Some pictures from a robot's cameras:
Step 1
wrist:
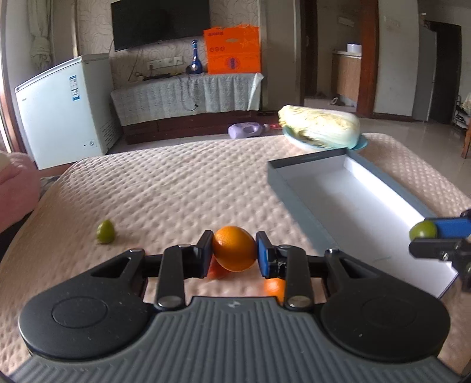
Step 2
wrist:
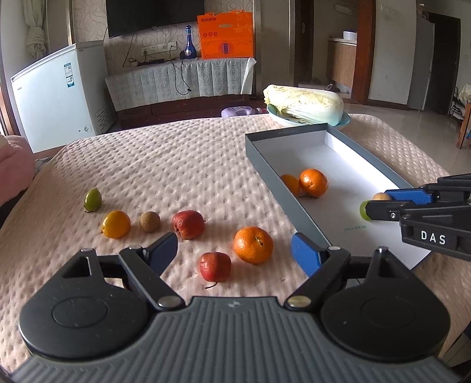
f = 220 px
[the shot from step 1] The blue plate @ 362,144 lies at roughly 17 inches from the camera.
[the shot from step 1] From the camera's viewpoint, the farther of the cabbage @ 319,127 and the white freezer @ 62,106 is the white freezer.
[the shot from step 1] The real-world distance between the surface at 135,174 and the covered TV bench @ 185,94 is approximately 54 inches.
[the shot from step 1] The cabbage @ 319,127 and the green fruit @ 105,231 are 18 inches apart.
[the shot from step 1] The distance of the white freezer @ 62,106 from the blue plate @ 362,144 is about 75 inches.
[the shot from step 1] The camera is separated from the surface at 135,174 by 16 inches.
